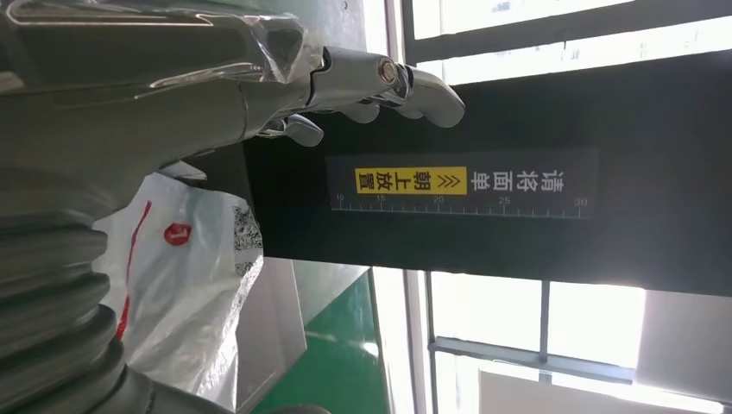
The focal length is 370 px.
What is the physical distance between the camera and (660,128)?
188 mm

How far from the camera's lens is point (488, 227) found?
0.776 feet

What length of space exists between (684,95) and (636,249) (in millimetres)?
83

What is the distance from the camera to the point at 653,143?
19.0 cm

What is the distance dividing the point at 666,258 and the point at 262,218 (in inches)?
10.86

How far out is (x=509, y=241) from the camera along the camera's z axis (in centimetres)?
23.3

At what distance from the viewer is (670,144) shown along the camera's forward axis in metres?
0.188

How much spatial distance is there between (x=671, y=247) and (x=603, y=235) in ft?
0.104

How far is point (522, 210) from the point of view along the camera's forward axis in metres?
0.225

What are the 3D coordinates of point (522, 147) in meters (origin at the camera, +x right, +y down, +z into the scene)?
(0.091, -0.033, 0.216)

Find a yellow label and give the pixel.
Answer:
(409, 181)

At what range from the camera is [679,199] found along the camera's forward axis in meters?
0.192

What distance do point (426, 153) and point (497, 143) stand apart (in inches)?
1.73

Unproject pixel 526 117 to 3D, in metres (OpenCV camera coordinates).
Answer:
(0.091, -0.049, 0.211)

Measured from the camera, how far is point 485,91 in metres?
0.217
